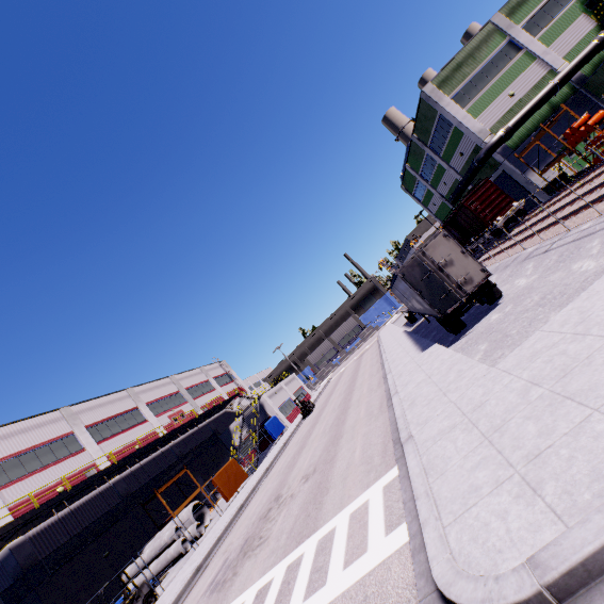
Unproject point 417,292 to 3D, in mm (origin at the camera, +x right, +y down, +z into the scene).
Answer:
(5024, -411, 15071)

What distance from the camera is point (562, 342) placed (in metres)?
6.55

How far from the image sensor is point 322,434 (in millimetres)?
20196

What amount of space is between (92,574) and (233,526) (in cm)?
1247

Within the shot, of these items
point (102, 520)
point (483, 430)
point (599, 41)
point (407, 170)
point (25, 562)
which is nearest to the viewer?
point (483, 430)

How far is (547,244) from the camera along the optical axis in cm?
1565

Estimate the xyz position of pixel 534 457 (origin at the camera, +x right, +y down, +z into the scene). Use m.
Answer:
(3.04, 2.05, 4.53)

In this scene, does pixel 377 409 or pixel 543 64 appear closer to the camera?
pixel 377 409

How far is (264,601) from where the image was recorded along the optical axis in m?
7.64

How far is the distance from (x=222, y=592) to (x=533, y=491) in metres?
10.5

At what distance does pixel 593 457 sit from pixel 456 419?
3546 mm

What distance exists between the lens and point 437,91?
105 feet

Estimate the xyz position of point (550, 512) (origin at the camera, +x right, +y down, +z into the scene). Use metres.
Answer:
(2.62, 2.23, 3.65)

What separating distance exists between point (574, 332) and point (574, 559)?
15.5 ft

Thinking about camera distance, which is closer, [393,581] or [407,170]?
[393,581]

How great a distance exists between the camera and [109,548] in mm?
23476

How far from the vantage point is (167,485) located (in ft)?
94.5

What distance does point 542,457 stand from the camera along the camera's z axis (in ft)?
14.5

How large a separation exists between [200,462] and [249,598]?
31.7m

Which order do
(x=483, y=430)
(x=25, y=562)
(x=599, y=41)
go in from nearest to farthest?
(x=483, y=430) < (x=25, y=562) < (x=599, y=41)

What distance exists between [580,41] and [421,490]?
41.2m

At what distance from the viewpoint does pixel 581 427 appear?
4.34 metres

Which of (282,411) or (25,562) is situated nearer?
(25,562)
